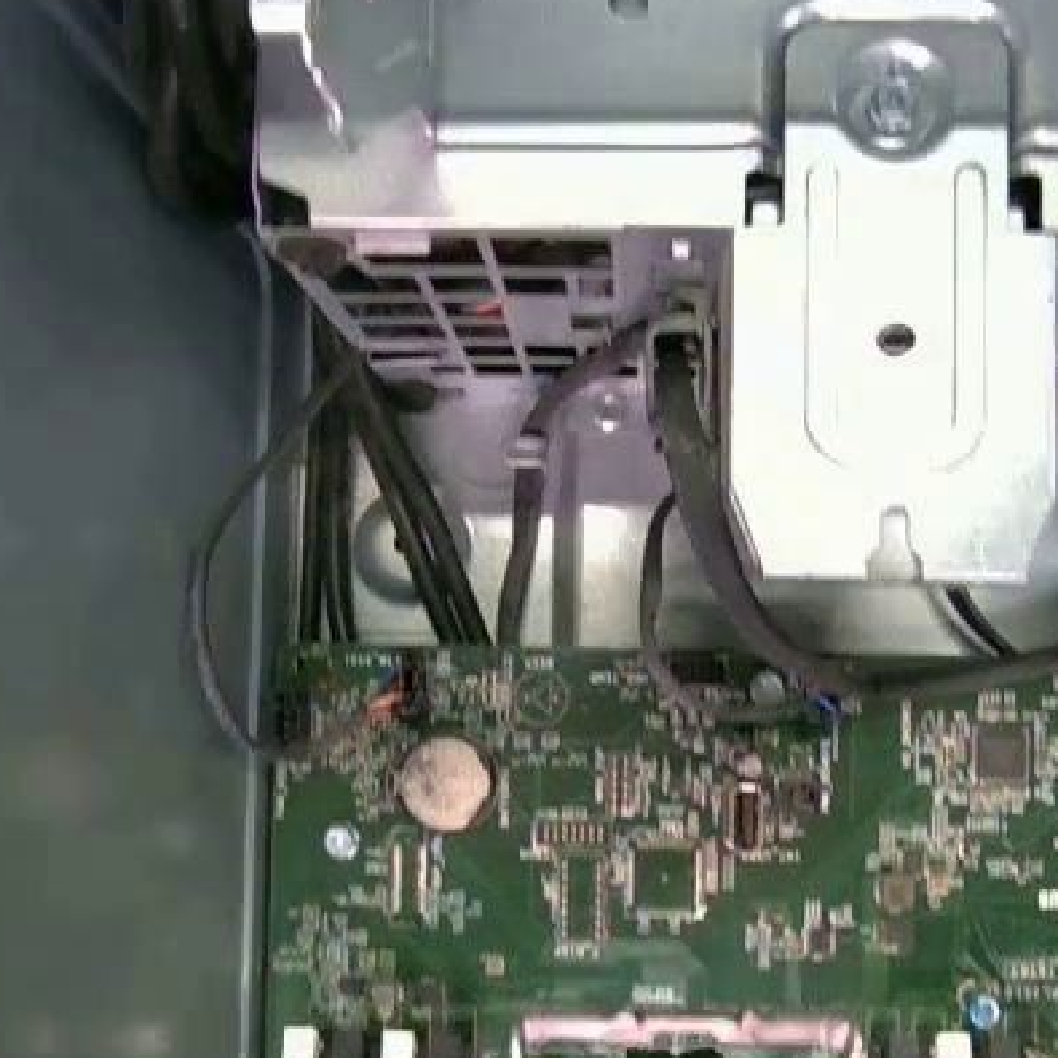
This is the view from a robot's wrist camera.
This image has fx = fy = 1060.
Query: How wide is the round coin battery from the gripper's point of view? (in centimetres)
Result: ~2.0 cm.
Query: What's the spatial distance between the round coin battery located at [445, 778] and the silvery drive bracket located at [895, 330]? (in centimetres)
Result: ~13.2 cm.
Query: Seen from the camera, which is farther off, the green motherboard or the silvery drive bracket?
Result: The green motherboard.
